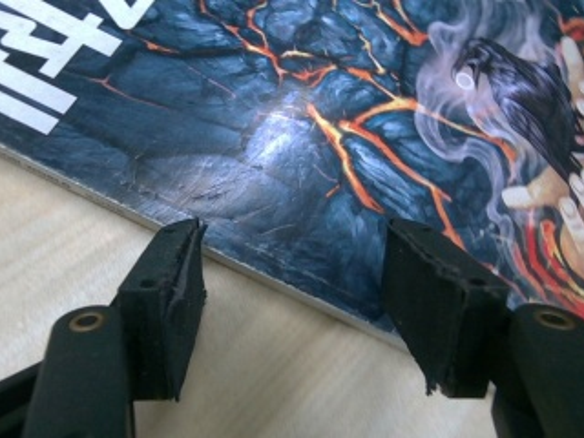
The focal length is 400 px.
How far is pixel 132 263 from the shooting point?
0.348 feet

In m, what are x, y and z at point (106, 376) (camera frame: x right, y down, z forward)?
(-0.025, 0.021, 0.051)

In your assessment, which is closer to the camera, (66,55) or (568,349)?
(568,349)

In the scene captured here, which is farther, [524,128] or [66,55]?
[524,128]

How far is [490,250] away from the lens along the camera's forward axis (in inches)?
4.39

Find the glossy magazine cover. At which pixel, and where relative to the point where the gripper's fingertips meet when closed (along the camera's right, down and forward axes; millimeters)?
(278,174), offset (-5, -19, -10)

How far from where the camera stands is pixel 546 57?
15.9 cm

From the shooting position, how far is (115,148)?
10.8 centimetres

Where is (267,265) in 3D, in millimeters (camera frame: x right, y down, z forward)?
(-7, 13, 111)

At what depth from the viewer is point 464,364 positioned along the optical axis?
0.238ft

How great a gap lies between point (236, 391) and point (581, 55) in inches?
7.02

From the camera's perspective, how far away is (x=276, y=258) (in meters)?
0.113

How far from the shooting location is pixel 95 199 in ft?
0.354

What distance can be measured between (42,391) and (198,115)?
0.077 metres

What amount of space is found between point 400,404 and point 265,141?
0.267 ft

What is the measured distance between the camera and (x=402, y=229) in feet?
0.307

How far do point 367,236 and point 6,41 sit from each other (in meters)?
0.123

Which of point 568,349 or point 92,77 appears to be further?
point 92,77
